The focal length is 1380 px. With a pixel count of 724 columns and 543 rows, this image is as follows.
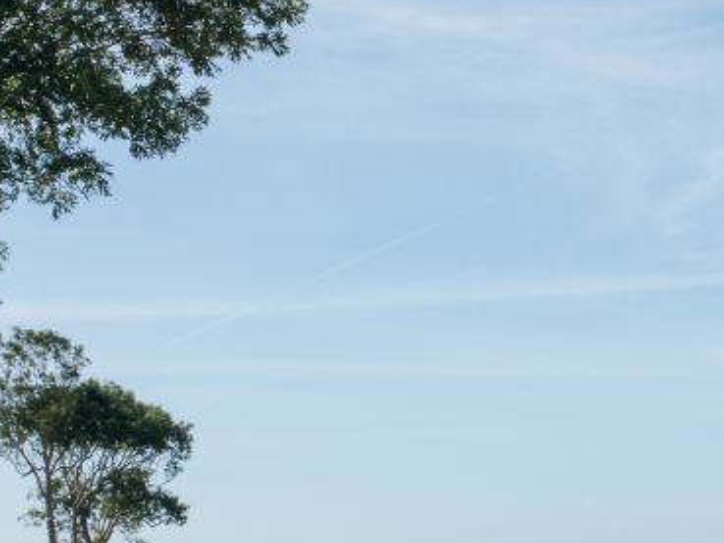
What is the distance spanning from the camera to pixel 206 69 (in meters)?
27.9

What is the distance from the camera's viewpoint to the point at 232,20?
27175 mm

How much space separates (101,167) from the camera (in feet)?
94.2

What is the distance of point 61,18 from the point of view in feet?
85.0

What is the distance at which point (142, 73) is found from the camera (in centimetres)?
2775
